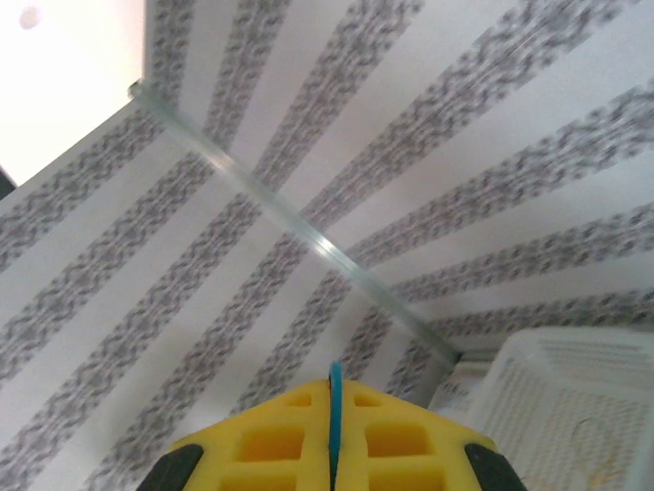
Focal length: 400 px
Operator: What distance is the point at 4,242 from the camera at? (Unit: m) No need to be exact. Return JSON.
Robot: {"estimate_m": 0.69}
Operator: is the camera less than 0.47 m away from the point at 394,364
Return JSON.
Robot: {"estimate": false}
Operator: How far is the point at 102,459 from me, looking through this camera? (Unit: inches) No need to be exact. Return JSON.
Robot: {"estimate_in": 27}
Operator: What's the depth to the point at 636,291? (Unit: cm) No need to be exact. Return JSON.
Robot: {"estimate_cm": 55}
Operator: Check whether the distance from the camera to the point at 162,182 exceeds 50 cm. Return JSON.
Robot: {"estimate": true}
